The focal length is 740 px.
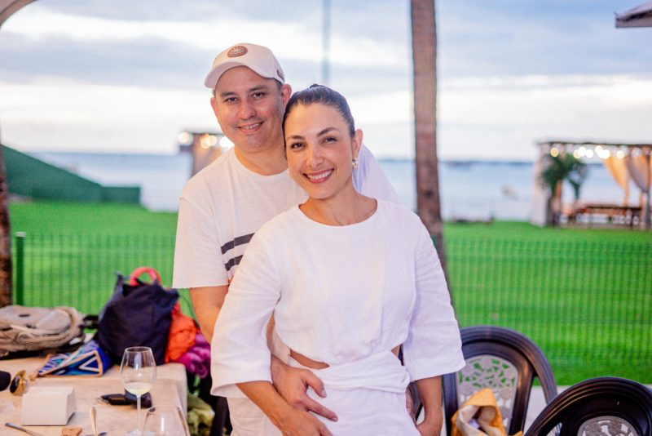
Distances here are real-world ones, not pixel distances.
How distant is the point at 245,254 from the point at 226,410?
179 cm

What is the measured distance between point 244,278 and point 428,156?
4351 millimetres

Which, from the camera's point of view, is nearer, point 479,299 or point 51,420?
point 51,420

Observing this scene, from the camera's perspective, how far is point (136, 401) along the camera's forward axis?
308cm

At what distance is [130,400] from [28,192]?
36.1 metres

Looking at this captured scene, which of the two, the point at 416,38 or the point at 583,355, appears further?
the point at 583,355

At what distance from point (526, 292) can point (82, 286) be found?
6.89 metres

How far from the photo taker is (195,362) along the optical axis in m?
4.09

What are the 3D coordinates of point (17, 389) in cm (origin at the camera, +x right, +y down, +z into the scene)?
(-134, 74, 322)

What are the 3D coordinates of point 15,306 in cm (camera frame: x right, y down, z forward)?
(-179, 51, 429)

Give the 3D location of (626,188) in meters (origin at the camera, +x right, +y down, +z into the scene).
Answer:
(11.22, -1.11, 27.81)

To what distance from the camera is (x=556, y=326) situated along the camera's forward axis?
933 centimetres

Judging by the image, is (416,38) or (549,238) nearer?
(416,38)

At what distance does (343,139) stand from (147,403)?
5.20ft

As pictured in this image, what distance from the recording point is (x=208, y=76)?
8.59 feet

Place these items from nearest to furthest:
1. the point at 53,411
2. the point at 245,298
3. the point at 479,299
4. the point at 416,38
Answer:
the point at 245,298, the point at 53,411, the point at 416,38, the point at 479,299

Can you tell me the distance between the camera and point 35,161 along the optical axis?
134 feet

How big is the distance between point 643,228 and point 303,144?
26182 millimetres

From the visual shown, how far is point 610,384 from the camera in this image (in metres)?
2.66

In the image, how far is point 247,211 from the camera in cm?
263

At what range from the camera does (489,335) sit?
368 centimetres

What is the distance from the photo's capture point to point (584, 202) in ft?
94.6

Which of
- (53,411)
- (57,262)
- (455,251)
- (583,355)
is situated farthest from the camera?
(455,251)
